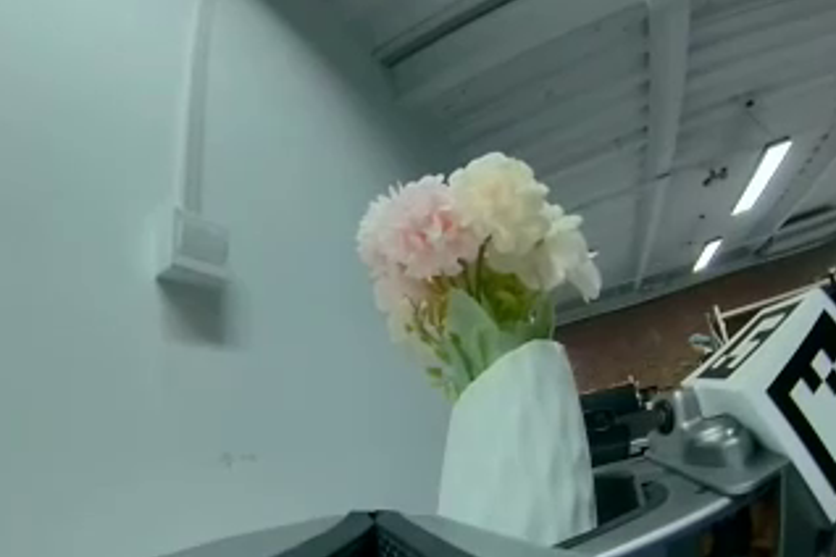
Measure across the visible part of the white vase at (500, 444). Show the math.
Actual span ≈ 5.7 cm
Edges: (448, 444), (584, 444)
Apparent span = 584 − 448 = 136 px
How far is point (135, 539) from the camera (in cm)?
55.6
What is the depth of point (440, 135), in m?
2.205
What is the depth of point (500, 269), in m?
0.160
